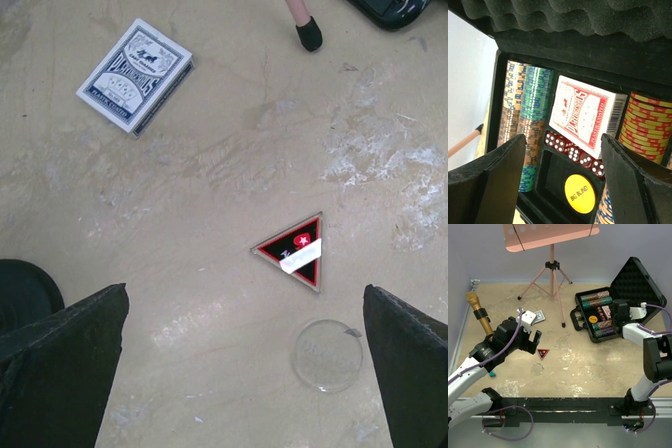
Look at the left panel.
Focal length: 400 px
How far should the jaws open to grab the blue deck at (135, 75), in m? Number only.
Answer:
0.091
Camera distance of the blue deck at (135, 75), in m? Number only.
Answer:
0.358
